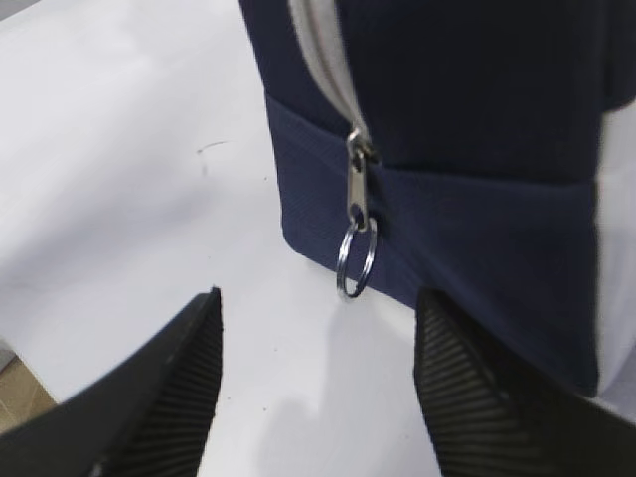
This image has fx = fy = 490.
Q1. Is point <61, 264> in excess of 100 mm from the lens? True or false?
A1. True

Q2. Would you say point <37, 403> or point <83, 282> is farther from the camera? Reply in plain English.
A2. Point <83, 282> is deeper.

Q3. what's the real distance point <444, 238> to point <159, 341>
A rough figure will do. Reply in plain English.
A3. Just about 78 mm.

